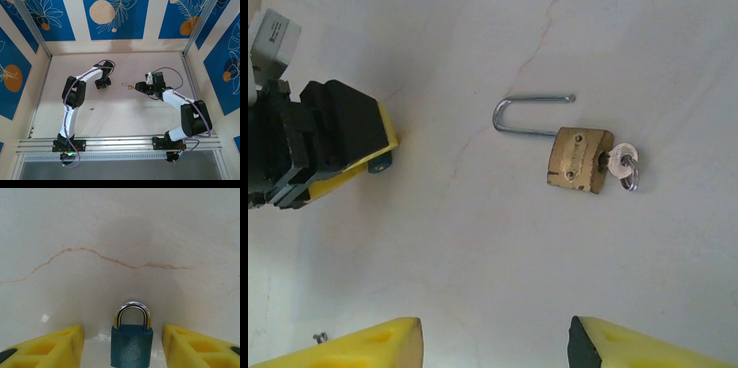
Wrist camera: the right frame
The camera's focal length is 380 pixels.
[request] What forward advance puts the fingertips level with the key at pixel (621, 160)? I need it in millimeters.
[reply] 93 millimeters.
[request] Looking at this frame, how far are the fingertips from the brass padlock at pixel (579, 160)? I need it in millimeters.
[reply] 106 millimeters.
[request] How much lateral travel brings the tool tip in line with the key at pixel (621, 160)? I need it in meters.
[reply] 0.057 meters right.
